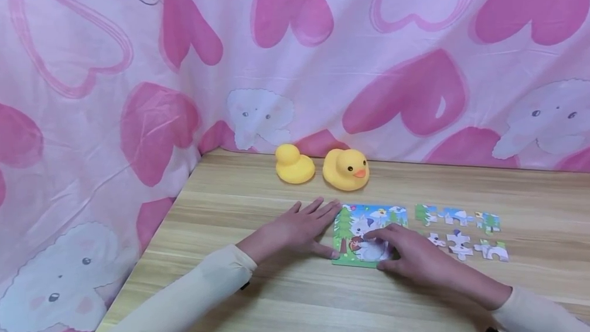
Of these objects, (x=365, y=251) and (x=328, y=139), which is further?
(x=328, y=139)

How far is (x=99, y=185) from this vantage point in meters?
0.466

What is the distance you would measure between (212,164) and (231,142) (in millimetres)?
84

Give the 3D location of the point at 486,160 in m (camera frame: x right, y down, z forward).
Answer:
(0.441, -0.014, 0.609)

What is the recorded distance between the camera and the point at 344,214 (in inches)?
22.65

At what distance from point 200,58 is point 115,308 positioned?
0.539 m

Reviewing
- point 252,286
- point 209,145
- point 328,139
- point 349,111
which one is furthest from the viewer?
point 209,145

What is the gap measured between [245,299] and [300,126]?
42.2 cm

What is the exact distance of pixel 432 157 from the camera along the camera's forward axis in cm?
63.4

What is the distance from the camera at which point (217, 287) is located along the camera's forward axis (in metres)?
0.372

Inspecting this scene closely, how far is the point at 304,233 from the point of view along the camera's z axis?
18.54 inches

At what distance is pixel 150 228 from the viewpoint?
0.587 metres

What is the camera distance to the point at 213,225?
1.969 feet

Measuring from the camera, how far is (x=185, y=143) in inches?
26.51

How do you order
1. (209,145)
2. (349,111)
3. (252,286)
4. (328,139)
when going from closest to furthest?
(252,286), (349,111), (328,139), (209,145)

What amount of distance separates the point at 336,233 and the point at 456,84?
39.8 centimetres

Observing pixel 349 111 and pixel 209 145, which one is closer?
pixel 349 111

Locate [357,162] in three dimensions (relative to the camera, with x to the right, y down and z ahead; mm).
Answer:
(131, -7, 563)

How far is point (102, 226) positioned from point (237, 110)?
0.367m

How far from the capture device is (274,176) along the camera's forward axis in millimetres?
681

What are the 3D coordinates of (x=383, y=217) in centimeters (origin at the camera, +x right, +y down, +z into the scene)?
(18.6, 11.9, 55.8)

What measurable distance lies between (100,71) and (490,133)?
2.437ft
